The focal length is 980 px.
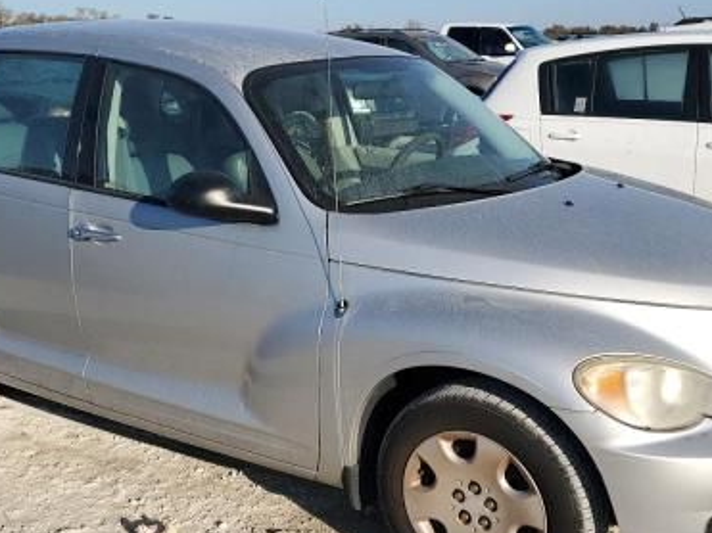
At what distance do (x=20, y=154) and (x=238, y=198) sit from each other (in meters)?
1.28

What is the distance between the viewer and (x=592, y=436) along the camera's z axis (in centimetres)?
267

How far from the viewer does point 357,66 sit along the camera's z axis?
13.0ft

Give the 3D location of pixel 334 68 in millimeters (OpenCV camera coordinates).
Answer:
(-80, -764, 3833)

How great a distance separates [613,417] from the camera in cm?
266

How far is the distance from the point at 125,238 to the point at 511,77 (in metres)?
4.47

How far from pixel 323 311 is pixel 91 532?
1274 mm

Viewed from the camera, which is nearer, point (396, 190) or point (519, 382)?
point (519, 382)

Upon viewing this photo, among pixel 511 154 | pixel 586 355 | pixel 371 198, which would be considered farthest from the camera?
pixel 511 154

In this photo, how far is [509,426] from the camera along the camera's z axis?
2.79 m

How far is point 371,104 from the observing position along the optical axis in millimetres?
3781

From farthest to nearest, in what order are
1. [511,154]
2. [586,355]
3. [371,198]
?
[511,154] → [371,198] → [586,355]

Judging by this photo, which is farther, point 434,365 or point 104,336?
point 104,336

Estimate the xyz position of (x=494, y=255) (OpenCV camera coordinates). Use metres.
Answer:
(0.41, -0.03, 2.92)

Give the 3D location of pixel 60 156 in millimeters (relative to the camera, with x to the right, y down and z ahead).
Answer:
(-1150, -428, 3879)

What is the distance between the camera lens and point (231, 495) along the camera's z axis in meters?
3.83

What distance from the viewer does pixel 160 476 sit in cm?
399

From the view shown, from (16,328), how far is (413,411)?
195cm

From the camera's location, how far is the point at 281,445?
333 cm

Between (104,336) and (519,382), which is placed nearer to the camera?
(519,382)

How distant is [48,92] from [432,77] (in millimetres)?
1575

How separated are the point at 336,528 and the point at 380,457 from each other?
0.61 metres

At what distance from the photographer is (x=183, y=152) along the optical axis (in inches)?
141
